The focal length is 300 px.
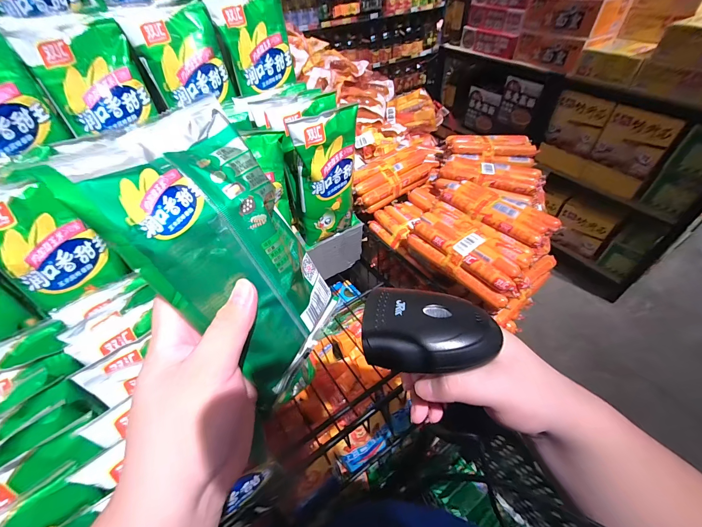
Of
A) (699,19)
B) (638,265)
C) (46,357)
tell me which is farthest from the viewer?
(638,265)

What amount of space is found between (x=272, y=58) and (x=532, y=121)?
1.686 meters

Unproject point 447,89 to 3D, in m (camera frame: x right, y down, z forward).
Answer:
(0.649, -1.176, 2.042)

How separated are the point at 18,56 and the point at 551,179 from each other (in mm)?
2073

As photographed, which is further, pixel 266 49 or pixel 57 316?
pixel 266 49

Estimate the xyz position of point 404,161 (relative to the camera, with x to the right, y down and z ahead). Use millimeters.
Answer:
(97, -183, 544)

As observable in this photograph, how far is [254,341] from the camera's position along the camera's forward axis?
21.0 cm

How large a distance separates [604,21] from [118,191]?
1.956 metres

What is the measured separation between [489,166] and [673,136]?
4.207 ft

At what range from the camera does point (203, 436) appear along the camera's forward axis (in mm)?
150

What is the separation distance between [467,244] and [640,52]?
4.875ft

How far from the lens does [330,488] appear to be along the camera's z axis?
0.518m

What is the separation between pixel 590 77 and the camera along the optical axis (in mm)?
1315

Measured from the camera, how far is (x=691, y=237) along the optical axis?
1644 millimetres

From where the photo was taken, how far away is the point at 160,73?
38.3 cm

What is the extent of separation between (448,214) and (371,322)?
0.292 meters

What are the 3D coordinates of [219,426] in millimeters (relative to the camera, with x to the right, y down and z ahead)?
(-69, 85, 158)

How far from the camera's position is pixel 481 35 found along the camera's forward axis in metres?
1.639

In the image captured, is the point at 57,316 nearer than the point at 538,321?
Yes

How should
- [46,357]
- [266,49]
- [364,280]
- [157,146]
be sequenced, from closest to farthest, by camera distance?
[157,146] < [46,357] < [266,49] < [364,280]

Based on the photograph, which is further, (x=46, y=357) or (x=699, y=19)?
(x=699, y=19)

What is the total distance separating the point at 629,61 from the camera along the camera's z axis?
118.7 cm

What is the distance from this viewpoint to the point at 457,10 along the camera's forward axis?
5.587ft
